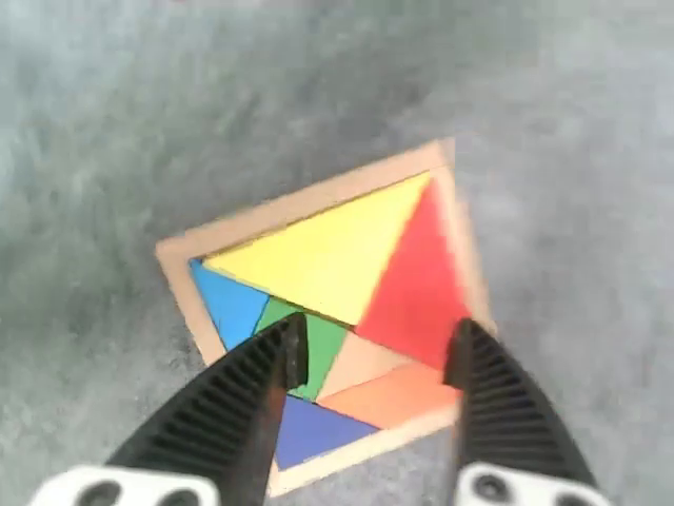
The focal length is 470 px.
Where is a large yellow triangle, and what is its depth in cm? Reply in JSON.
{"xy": [323, 264], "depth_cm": 19.1}
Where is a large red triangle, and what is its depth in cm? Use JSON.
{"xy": [415, 310], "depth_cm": 20.2}
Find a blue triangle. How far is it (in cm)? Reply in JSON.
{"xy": [235, 305], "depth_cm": 18.9}
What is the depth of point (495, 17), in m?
0.190
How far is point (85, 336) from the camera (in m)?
0.194
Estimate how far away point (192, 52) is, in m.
0.177
